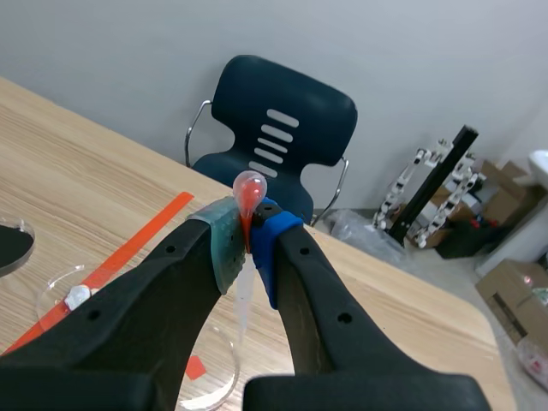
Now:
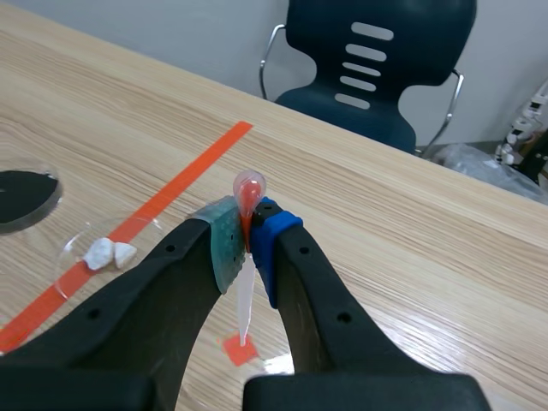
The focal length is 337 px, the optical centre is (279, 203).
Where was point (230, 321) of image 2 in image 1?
hidden
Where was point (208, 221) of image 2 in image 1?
on the gripper
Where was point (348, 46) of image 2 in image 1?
[263, 126]
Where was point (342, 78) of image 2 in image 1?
[256, 149]
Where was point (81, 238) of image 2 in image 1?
[57, 285]
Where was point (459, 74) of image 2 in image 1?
[345, 160]
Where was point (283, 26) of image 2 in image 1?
[210, 102]
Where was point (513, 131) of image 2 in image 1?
[385, 203]
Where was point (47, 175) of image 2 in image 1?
[18, 229]
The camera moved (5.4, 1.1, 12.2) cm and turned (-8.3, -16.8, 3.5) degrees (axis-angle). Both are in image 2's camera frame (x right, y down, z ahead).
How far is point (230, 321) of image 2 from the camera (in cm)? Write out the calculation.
In image 1: hidden, so can't triangulate
Depth ≈ 25.3 cm
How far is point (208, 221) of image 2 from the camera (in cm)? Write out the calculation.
In image 1: it moves with the camera, so can't triangulate
Depth ≈ 9.8 cm
